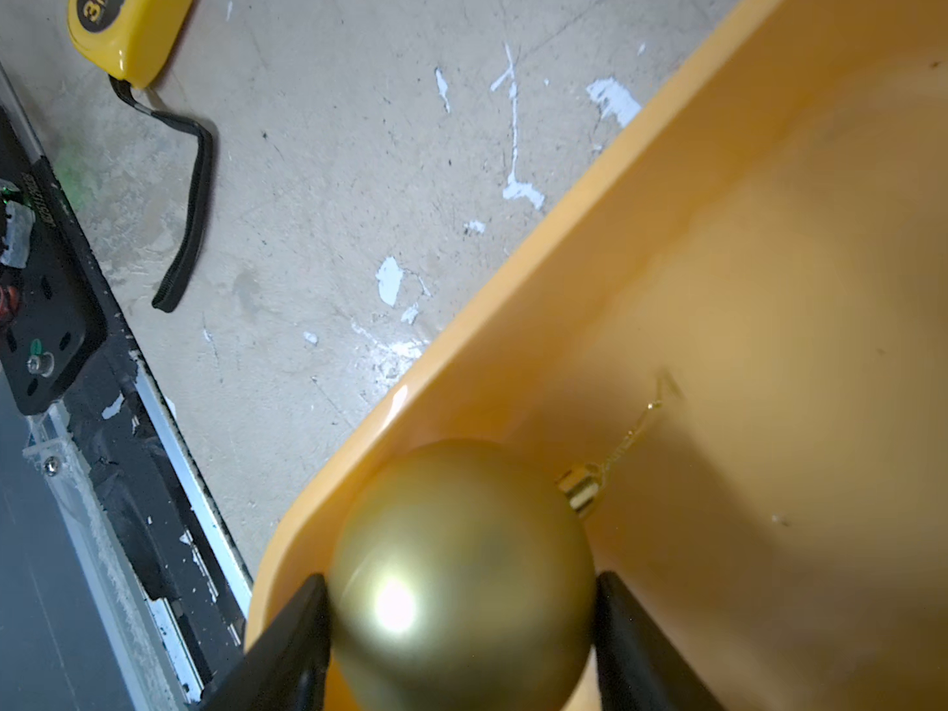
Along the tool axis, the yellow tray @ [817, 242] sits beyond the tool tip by 5.7 cm.
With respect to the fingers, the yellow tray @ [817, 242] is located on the right.
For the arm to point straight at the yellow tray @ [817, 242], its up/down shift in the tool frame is 6.0 cm up.
